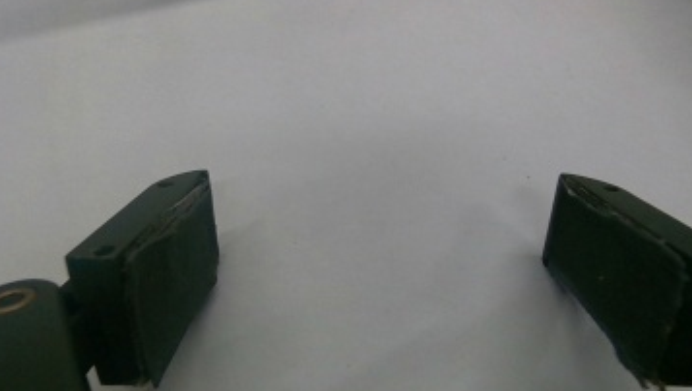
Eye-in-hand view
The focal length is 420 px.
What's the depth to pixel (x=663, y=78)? 5.8 in
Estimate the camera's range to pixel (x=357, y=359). 3.7 in
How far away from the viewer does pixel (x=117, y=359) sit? 2.5 in
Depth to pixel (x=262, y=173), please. 4.8 in
